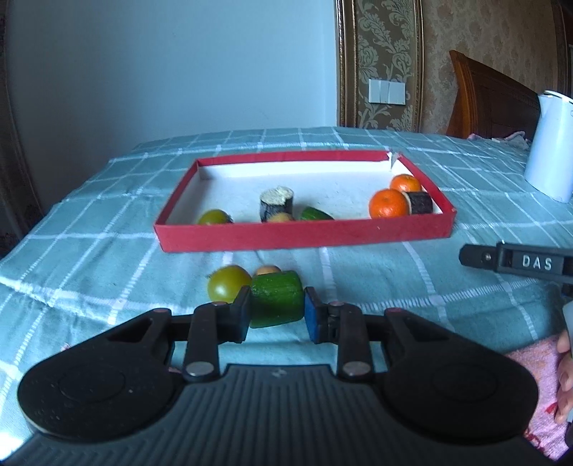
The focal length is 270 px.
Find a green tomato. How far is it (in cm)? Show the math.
Position in the image: (213, 217)
Opposite edges: (199, 217), (230, 215)
Size in pixels = sqrt((230 - 199)^2 + (217 - 215)^2) = 31 px
Physical size: about 3.0 cm
Distance = focal length * physical size / size in pixels = 270 * 3.0 / 31 = 26.1 cm
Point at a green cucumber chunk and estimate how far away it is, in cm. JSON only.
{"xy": [276, 298], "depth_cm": 14.5}
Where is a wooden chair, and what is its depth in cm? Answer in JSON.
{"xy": [491, 100], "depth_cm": 93.1}
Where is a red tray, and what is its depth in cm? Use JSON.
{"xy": [304, 234], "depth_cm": 24.4}
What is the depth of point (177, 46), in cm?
68.1
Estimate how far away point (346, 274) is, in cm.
22.5
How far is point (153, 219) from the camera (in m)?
0.32
